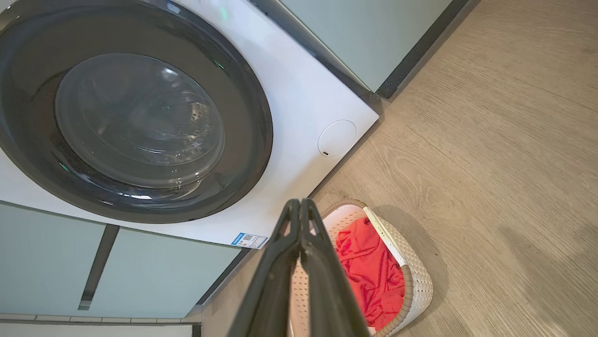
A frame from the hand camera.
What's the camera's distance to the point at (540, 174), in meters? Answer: The depth is 0.353 meters.
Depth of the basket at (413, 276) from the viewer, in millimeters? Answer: Its depth is about 321 millimeters.
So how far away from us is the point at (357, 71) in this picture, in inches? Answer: Estimated at 21.0 inches.
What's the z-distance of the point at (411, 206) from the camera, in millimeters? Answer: 500 millimeters from the camera.
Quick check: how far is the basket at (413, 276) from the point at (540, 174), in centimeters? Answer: Around 27.1 centimeters.
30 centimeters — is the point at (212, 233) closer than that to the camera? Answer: no
